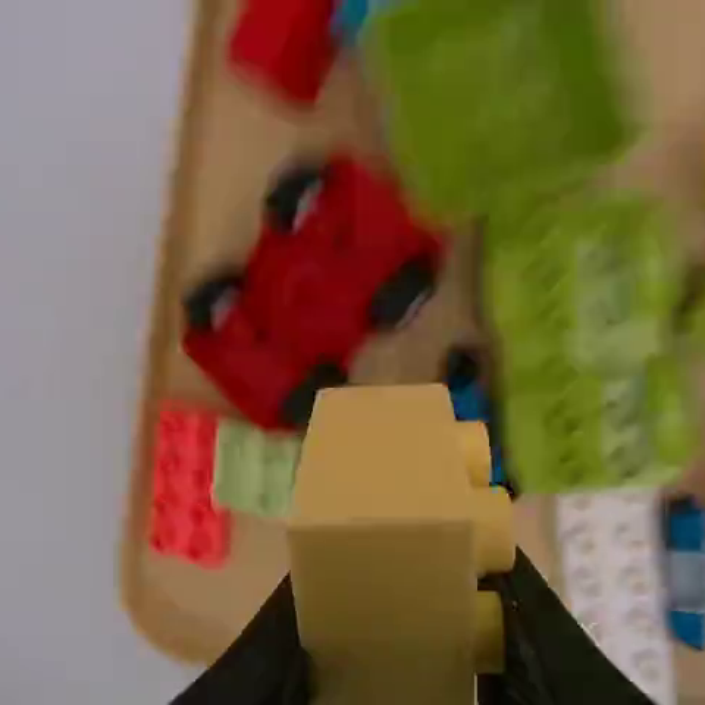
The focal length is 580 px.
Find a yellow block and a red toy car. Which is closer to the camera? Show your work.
Yellow block: at (382, 498), depth: about 5.8 cm
Red toy car: at (301, 287), depth: about 19.0 cm
Depths: 5.8 < 19.0
Answer: yellow block
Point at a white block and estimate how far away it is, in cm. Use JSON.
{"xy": [617, 588], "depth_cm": 19.4}
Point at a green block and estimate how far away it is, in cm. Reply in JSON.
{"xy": [586, 340], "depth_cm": 17.5}
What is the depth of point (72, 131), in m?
0.236
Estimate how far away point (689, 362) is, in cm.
19.1
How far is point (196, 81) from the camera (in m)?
0.219
